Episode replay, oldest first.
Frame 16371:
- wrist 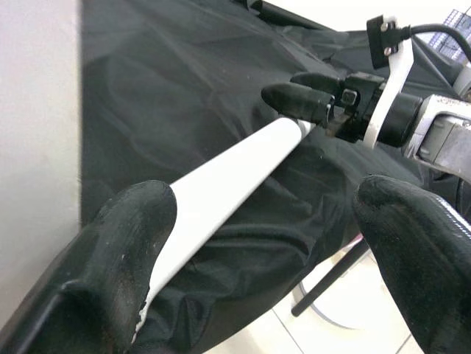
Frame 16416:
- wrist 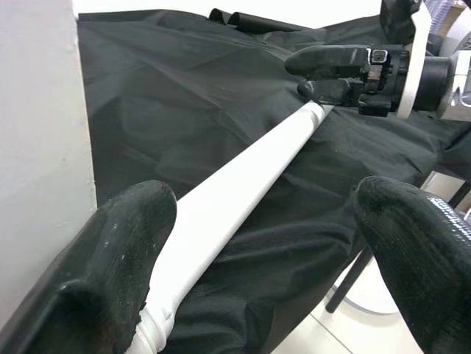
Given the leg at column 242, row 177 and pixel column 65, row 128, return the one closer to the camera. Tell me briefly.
Should be pixel column 65, row 128.
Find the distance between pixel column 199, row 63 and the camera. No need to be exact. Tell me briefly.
Approximately 43 cm.
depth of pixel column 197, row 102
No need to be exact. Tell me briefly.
It's about 32 cm away.
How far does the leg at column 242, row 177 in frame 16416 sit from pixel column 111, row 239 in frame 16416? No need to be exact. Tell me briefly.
I get 13 cm.
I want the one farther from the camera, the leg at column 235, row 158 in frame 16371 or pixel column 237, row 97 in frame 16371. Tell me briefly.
Pixel column 237, row 97 in frame 16371 is more distant.
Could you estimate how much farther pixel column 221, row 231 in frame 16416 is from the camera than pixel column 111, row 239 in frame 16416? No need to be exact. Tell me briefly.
The gap is 9 cm.
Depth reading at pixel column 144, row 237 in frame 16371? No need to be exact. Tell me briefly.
About 7 cm.
